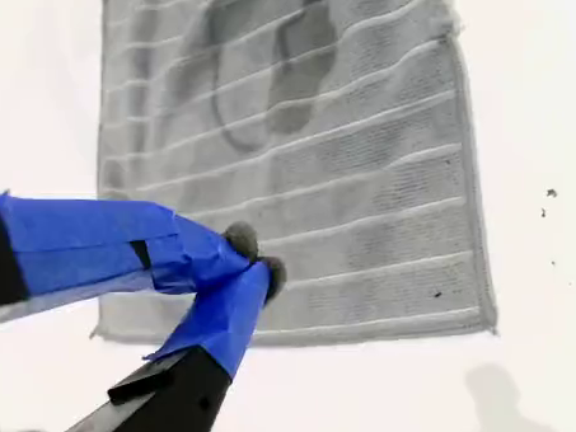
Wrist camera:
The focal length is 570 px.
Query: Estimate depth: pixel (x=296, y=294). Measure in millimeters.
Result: 312
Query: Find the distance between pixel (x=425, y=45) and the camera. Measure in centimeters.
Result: 27.7
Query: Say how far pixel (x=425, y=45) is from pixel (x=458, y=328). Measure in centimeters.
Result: 13.5
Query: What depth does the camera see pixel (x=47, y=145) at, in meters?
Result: 0.507
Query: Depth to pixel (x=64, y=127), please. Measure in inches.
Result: 19.3
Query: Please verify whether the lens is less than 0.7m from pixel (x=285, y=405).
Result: yes
